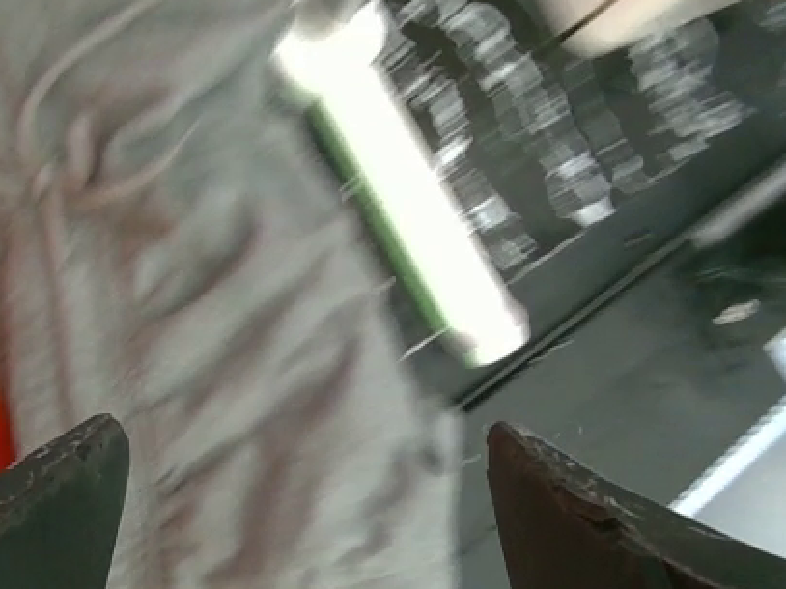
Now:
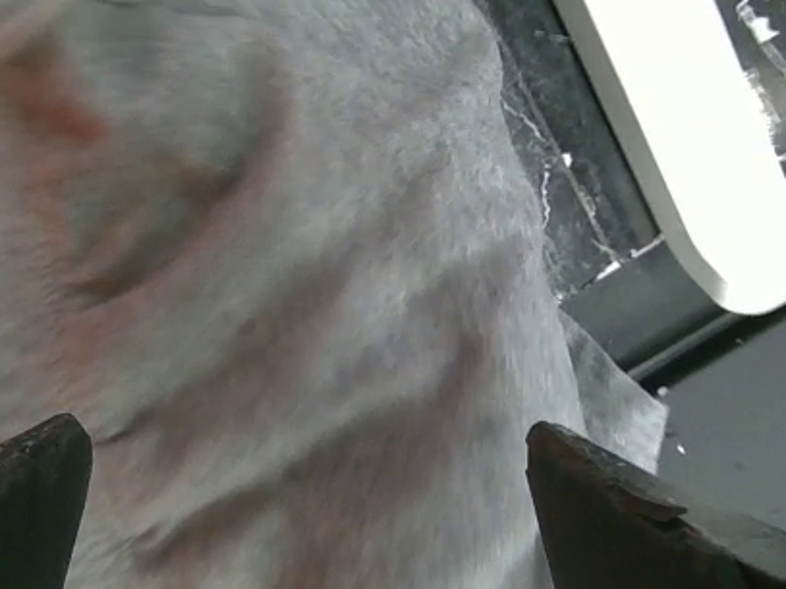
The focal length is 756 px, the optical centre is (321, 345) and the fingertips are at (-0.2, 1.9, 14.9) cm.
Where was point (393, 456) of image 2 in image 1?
[313, 405]
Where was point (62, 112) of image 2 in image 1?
[148, 223]
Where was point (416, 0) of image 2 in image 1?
[306, 192]
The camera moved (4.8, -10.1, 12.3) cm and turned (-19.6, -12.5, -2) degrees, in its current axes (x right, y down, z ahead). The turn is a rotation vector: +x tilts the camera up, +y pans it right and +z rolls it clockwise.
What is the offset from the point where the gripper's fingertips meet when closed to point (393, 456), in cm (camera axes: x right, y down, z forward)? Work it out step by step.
In image 1: (313, 405)
Lens distortion: small
Corrected for the turn = (313, 405) rotated by (19.6, 12.5, 2) degrees = (487, 142)
Shift in y = 142 - 456 = -314 px
Pixels from centre = 142 - 345 = -203 px
Depth = (focal length · move down - pixels from centre · move ahead) / shift = (756 · (-10.1) - (-203) · 12.3) / (-314) = (-7635.6 - (-2496.9)) / (-314) = -5138.7 / (-314) = 16.4 cm
Right of the camera = (x - centre x) · depth / focal length = (393 - 321) · 16.4 / 756 = 1.6 cm
Down from the camera = (y - centre y) · depth / focal length = (456 - 345) · 16.4 / 756 = 2.4 cm
From the fingertips = (right, down, depth) - fingertips = (1.6, 2.4, 16.4) - (-0.2, 1.9, 14.9) = (1.8, 0.5, 1.5) cm
Between the fingers? maybe
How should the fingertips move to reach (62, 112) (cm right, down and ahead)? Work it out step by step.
In image 1: (148, 223)
Lens distortion: small
Corrected for the turn = (148, 223) rotated by (19.6, 12.5, 2) degrees = (316, -67)
Shift in x = 316 - 62 = 254 px
Pixels from centre = 316 - 321 = -5 px
Depth = (focal length · move right - pixels from centre · move ahead) / shift = (756 · 4.8 - (-5) · 12.3) / 254 = (3628.8 - (-61.5)) / 254 = 3690.3 / 254 = 14.5 cm
Right of the camera = (x - centre x) · depth / focal length = (62 - 321) · 14.5 / 756 = -5.0 cm
Down from the camera = (y - centre y) · depth / focal length = (112 - 345) · 14.5 / 756 = -4.5 cm
From the fingertips = (right, down, depth) - fingertips = (-5.0, -4.5, 14.5) - (-0.2, 1.9, 14.9) = (-4.8, -6.4, -0.4) cm
Between the fingers? no
